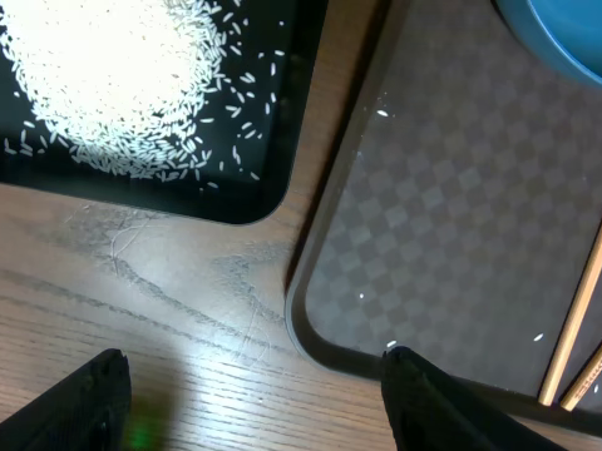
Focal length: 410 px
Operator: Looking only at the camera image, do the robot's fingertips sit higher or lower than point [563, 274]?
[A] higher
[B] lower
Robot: B
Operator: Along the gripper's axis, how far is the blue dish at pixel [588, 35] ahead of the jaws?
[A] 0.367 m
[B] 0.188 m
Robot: B
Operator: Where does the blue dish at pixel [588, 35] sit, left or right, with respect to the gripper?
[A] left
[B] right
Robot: B
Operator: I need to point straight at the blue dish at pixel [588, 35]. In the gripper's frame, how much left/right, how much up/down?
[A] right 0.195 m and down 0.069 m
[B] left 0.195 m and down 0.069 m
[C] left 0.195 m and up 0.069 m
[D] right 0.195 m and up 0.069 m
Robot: D
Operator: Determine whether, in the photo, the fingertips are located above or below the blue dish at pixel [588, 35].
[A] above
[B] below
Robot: B
